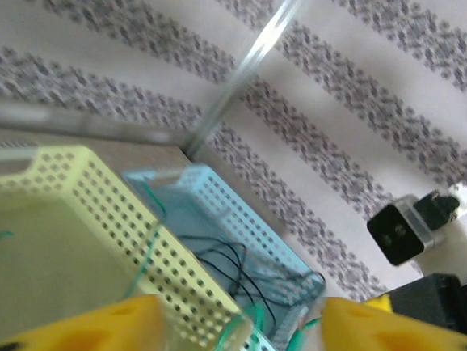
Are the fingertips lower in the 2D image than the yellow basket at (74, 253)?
yes
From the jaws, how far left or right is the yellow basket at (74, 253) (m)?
left by 0.188
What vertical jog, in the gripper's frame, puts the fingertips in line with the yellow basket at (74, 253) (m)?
down by 0.144
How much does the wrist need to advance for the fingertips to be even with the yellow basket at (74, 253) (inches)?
8.8
